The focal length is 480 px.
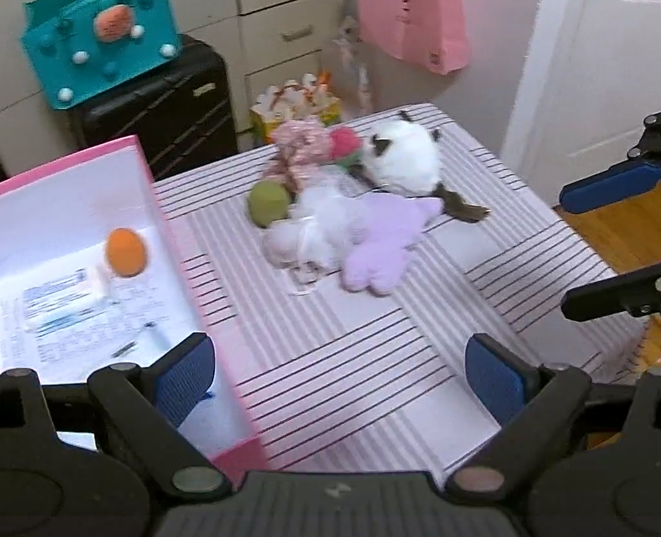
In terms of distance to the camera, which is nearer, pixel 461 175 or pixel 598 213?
pixel 461 175

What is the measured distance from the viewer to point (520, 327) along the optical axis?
0.384 meters

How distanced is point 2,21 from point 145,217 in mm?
719

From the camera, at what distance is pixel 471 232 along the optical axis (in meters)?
0.451

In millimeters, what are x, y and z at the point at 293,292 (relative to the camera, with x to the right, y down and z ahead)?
(-31, 20, 404)

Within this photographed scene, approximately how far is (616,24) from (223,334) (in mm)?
1076

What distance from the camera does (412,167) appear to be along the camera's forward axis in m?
0.439

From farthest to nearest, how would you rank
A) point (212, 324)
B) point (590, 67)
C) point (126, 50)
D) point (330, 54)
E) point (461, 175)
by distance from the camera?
point (330, 54) → point (590, 67) → point (126, 50) → point (461, 175) → point (212, 324)

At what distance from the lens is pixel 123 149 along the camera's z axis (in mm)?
369

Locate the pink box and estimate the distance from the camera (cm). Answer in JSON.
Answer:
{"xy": [28, 243], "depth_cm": 38.0}

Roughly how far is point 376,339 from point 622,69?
1.098 meters

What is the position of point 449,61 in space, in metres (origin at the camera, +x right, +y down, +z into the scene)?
(0.256, -0.438, 0.934)

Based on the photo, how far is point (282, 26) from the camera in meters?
1.178

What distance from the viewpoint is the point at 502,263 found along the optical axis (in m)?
0.427

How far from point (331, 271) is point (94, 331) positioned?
0.212m

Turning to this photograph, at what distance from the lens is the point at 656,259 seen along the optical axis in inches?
48.41

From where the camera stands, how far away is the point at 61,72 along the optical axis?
0.729 metres

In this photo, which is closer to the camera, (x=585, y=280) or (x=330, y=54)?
(x=585, y=280)
